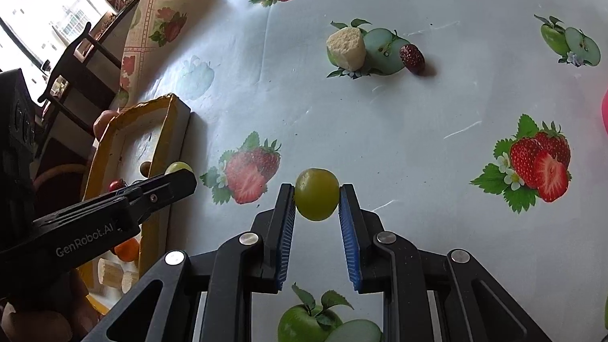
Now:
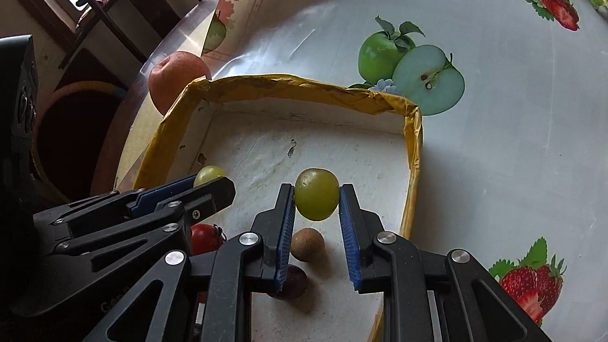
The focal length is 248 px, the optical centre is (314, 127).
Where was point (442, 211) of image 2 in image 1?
[198, 137]
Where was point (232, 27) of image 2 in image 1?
[131, 91]
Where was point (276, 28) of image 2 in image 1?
[149, 84]
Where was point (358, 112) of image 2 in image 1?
[165, 108]
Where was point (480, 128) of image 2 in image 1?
[218, 91]
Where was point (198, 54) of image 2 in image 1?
hidden
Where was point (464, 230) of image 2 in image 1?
[207, 141]
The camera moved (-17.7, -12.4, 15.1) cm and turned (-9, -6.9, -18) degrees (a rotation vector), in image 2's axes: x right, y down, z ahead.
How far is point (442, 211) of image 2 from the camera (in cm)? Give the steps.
In image 1: (198, 137)
Lens distortion: too large to triangulate
Depth by eye ≈ 13.5 cm
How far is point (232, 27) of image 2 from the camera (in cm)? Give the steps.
In image 1: (131, 91)
Lens distortion: too large to triangulate
Depth by eye ≈ 26.1 cm
